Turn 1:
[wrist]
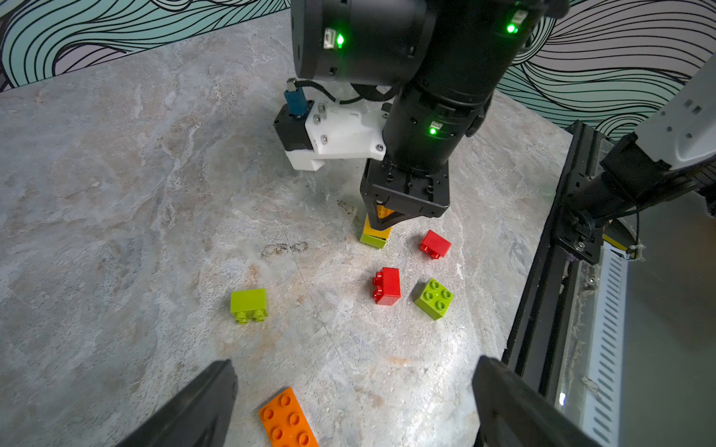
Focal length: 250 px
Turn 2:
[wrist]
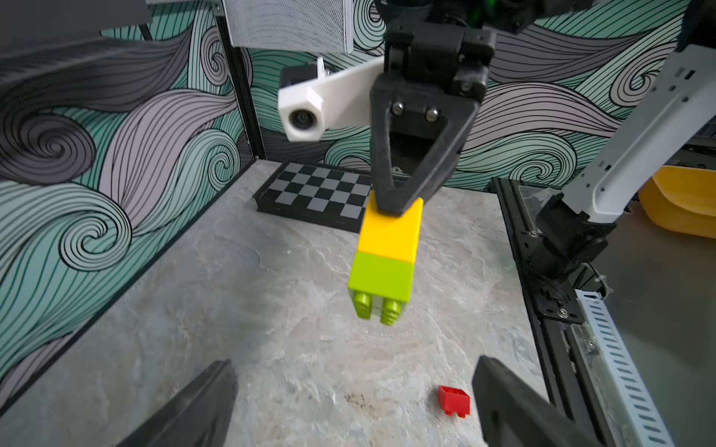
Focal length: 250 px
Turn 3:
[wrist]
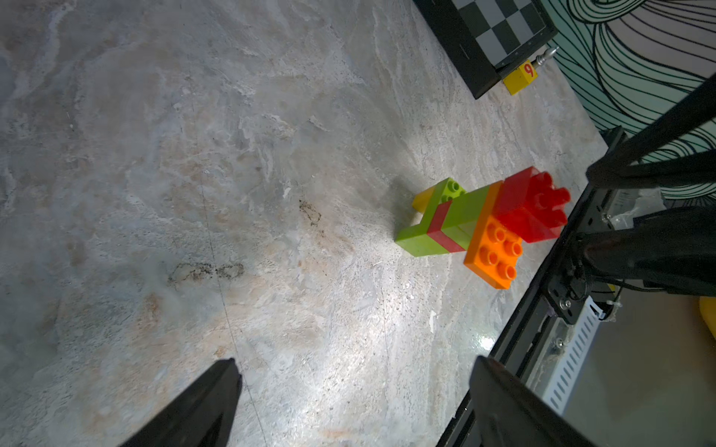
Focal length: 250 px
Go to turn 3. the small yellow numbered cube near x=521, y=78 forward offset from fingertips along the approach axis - 360 mm.
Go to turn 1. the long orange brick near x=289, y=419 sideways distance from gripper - 55 mm left.
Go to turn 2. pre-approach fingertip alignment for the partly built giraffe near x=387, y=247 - 19 mm right; 14 mm up.
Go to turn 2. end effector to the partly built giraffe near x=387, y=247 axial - 60 mm.
